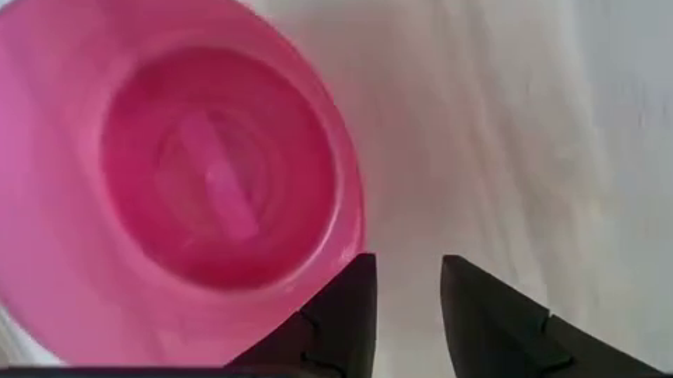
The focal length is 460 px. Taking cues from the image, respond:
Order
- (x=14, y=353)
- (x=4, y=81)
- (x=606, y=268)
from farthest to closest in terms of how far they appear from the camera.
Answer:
(x=14, y=353)
(x=4, y=81)
(x=606, y=268)

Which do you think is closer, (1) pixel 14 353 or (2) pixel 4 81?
(2) pixel 4 81

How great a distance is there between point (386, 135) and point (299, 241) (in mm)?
48

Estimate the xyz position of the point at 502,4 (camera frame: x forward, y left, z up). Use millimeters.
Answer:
(131, -49, 54)

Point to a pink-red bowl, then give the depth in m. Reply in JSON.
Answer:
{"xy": [159, 158], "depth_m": 0.161}

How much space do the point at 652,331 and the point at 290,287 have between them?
128 mm

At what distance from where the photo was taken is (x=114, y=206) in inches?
6.61

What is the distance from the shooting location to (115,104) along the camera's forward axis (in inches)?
6.24

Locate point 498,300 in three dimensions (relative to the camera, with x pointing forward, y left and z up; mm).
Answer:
(76, -28, -19)

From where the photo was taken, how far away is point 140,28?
0.150m

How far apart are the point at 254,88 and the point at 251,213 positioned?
4.2 cm

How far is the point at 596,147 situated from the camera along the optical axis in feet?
0.444

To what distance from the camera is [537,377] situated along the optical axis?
56 mm

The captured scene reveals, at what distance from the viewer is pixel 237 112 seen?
0.152 metres

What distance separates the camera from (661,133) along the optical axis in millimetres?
130

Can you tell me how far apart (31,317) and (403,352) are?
5.85 inches

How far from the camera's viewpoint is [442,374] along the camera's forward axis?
0.546 feet

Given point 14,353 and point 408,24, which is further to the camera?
point 14,353
